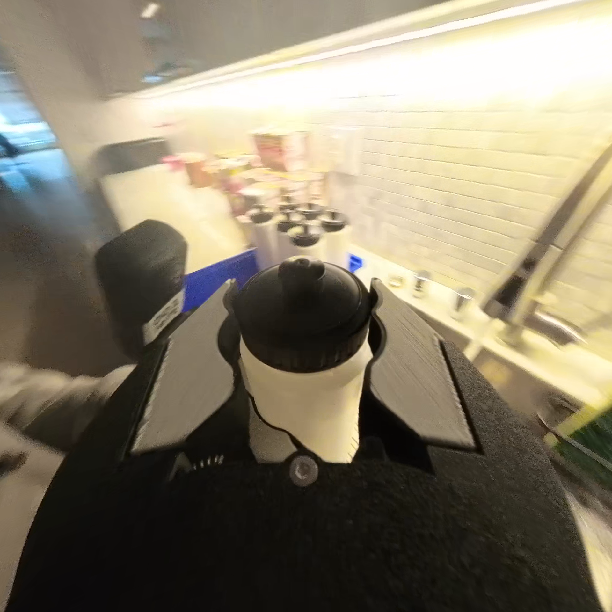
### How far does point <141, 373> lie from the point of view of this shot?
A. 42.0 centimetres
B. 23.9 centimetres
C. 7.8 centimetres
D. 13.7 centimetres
C

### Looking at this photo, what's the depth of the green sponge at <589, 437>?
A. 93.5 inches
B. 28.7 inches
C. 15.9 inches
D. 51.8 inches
C

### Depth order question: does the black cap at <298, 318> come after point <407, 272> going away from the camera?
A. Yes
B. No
B

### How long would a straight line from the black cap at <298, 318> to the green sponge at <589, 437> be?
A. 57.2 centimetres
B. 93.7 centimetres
A

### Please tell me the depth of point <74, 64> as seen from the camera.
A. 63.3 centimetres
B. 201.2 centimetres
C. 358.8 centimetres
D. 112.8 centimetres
B

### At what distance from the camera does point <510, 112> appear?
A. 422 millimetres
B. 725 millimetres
A

